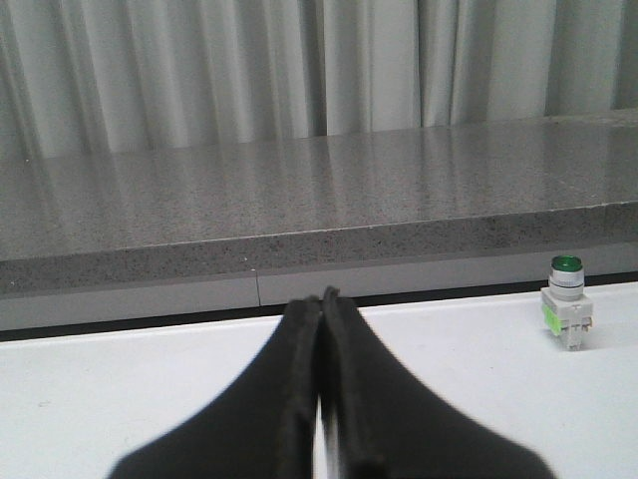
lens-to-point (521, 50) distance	112.3 cm
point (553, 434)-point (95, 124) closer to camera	point (553, 434)
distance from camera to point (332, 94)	109.5 cm
